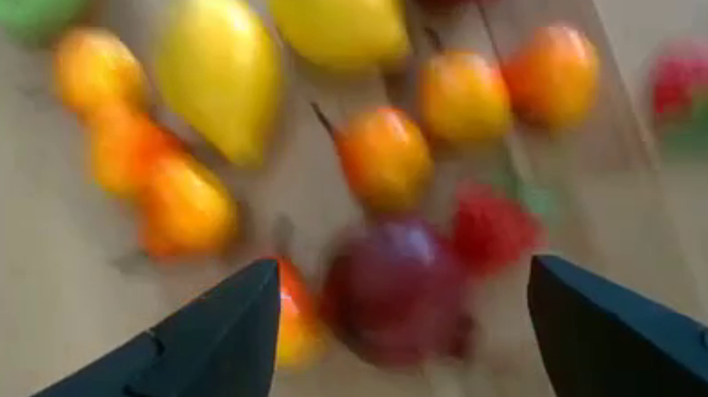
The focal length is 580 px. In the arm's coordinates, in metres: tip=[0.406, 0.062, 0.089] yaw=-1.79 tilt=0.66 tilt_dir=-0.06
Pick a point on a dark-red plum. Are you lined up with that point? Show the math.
Dark-red plum: pixel (396, 290)
Spot straight below the gripper: (424, 302)
Gap right in the picture: about -0.008 m
Gap up in the picture: about 0.003 m
Picture right, in the arm's axes = (cos(yaw), sin(yaw)) = (cos(-1.79), sin(-1.79)) = (-0.217, -0.976)
Picture up, in the arm's axes = (-sin(yaw), cos(yaw)) = (0.976, -0.217)
Move = gap right * picture right + gap up * picture up = -0.008 * (-0.217, -0.976) + 0.003 * (0.976, -0.217) = (0.005, 0.007) m
New position = tip + move = (0.406, 0.062) + (0.005, 0.007) = (0.411, 0.069) m
Distance to move = sqrt(0.005^2 + 0.007^2) = 0.009 m
Lined up (within 0.02 m)? 0.009 < 0.02, so yes
